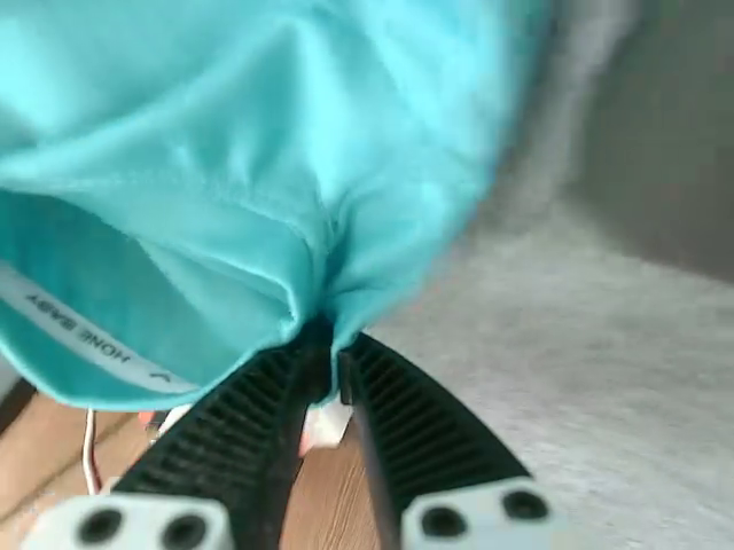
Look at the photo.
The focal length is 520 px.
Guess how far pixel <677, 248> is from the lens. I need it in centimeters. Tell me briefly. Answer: From the viewpoint of this photo, pixel <677, 248> is 11 centimeters away.
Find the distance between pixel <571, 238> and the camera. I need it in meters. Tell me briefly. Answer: In camera coordinates, pixel <571, 238> has a depth of 0.12 meters.
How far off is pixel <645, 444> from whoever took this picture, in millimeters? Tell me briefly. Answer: The camera sees pixel <645, 444> at a depth of 173 millimeters.
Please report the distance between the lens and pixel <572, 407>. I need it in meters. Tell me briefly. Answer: The distance from the camera to pixel <572, 407> is 0.17 meters.
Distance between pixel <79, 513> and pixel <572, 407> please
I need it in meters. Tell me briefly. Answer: Pixel <572, 407> lies at a distance from pixel <79, 513> of about 0.15 meters.
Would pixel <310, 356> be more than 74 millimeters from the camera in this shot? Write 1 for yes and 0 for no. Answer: 1
